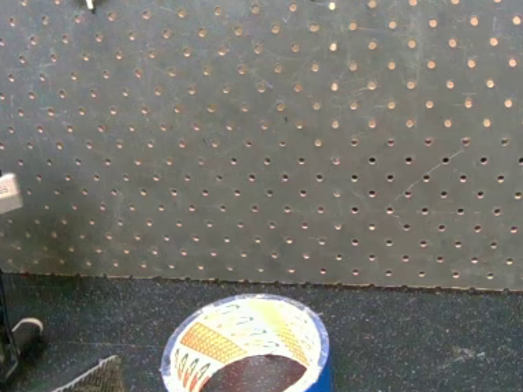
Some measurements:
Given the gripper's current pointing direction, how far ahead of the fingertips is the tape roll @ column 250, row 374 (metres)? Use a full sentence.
The tape roll @ column 250, row 374 lies ahead of the gripper tips, along the gripper axis, by 0.137 metres.
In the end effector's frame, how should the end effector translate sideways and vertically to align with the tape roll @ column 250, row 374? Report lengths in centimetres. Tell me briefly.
Move 5.3 centimetres left and 15.3 centimetres down.
